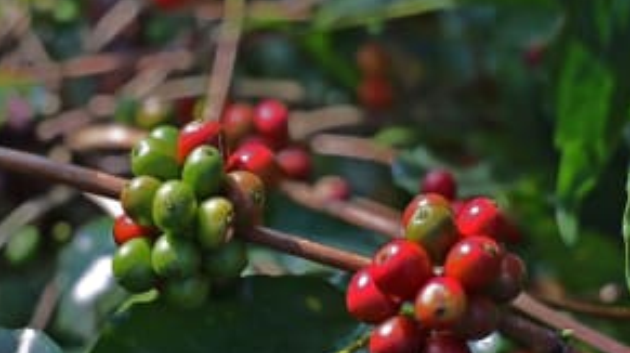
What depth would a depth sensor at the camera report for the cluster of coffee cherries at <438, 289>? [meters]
about 0.433 metres

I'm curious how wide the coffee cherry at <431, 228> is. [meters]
about 0.012 metres

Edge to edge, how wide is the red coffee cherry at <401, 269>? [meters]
about 0.014 metres

